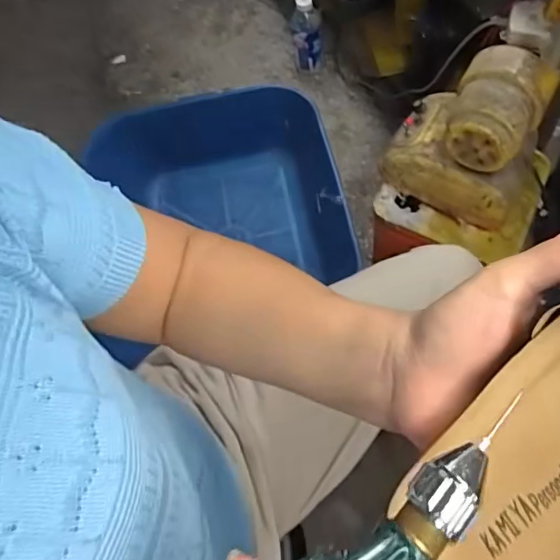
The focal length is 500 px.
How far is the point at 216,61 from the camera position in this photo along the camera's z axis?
1414 mm

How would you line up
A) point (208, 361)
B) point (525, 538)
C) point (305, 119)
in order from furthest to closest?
point (305, 119), point (208, 361), point (525, 538)

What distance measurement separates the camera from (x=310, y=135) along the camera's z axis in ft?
3.786

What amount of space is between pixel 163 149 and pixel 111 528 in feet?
3.666

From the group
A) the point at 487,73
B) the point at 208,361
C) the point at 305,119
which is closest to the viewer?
the point at 208,361

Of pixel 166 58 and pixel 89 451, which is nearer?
pixel 89 451

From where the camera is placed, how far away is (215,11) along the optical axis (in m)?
1.447

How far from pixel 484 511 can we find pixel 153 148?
1.203m

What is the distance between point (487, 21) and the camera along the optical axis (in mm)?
700

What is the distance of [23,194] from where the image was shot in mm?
247

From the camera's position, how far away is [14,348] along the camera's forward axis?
0.227 metres

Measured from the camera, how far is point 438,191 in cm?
74.1

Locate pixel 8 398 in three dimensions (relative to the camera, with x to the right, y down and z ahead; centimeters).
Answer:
(-9.9, 4.1, 22.1)

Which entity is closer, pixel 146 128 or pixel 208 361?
pixel 208 361

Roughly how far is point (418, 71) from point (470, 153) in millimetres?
657

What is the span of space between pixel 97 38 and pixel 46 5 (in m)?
0.341

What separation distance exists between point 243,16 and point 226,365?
142.6 cm

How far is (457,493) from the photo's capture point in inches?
5.91

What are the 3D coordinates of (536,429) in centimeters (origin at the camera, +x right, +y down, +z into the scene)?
(10.1, 5.6, 19.3)

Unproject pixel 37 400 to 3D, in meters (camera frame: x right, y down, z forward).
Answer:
(-0.092, 0.043, 0.230)

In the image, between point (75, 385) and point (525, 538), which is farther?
point (75, 385)

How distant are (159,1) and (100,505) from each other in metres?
1.704

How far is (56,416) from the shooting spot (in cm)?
23.6
